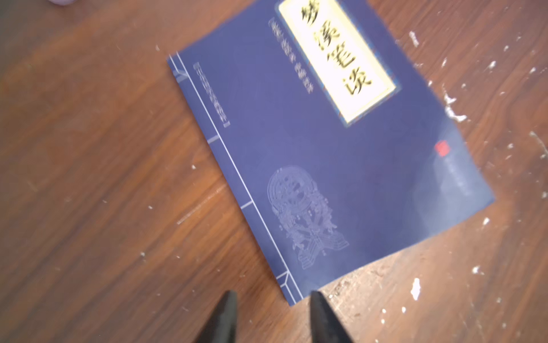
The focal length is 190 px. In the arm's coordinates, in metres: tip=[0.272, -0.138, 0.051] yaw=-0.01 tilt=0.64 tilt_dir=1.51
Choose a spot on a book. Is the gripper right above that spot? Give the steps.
Book: at (334, 138)
Spot straight below the gripper: (272, 269)
Gap right in the picture ≈ 0.043 m
Gap up in the picture ≈ 0.082 m
Picture right, in the arm's axes = (cos(yaw), sin(yaw)) = (cos(-0.01), sin(-0.01)) = (1.000, -0.010)
Picture up, in the arm's axes = (-sin(yaw), cos(yaw)) = (0.010, 1.000)
Move = gap right × picture right + gap up × picture up = 0.043 × (1.000, -0.010) + 0.082 × (0.010, 1.000) = (0.044, 0.082) m
Target = tip + move = (0.272, -0.138) + (0.044, 0.082) = (0.316, -0.056) m
Distance to move = √(0.044² + 0.082²) = 0.093 m
Lined up (within 0.02 m)? 0.093 ≥ 0.02, so no
